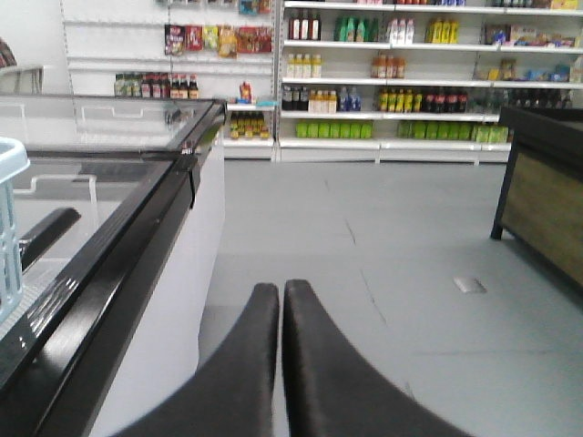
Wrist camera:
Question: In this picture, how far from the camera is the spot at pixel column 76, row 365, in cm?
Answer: about 35.2cm

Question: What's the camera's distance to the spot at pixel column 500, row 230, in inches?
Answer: about 100.1in

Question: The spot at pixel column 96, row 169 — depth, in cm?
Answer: about 90.9cm

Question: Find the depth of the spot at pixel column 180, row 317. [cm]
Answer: about 86.3cm

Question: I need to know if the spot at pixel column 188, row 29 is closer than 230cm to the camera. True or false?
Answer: false

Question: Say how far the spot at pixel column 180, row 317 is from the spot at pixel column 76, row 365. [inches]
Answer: about 20.5in

